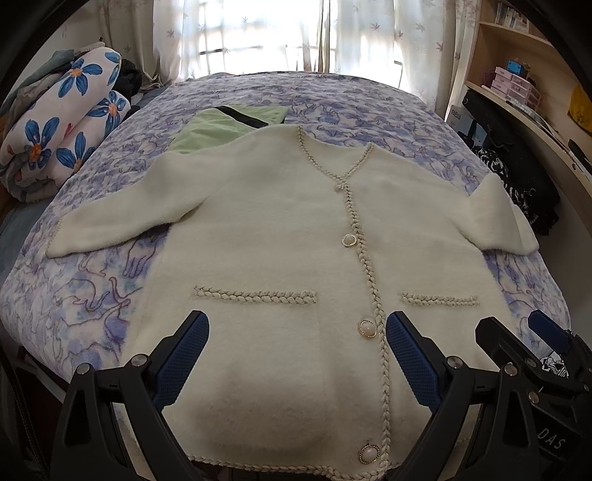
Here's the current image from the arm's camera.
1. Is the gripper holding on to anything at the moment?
No, nothing is held.
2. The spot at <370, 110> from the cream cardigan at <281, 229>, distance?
Roughly 25.8 inches.
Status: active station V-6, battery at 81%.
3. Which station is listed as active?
The active station is V-6.
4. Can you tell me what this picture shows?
A cream cardigan with braided trim is laid out on a purple-and-blue patterned cloth, with dark robot gripper jaws in the foreground.
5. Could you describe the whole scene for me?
A cream cardigan with round buttons lies spread out on a surface covered in purple-and-blue patterned fabric, with a green piece of fabric partly behind it. Bedding with blue flowers is piled on the left, and a wooden shelf with assorted items stands on the right. Bright light comes through a curtained window at the back, and black gripper parts with dark blue pads fill the lower foreground.
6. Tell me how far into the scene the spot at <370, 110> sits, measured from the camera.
Roughly 26.7 inches.
